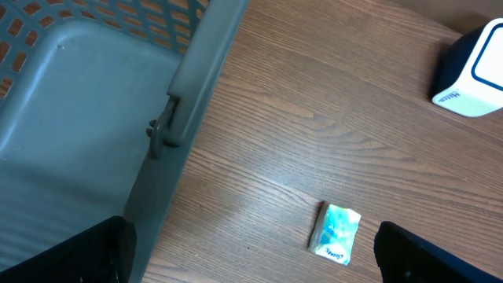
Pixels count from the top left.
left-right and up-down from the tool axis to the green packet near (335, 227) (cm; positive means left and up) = [-11.6, -18.9]
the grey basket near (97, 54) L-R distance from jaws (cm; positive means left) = 23.2
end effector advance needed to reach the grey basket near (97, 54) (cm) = 32.6
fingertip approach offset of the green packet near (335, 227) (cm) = 19.4
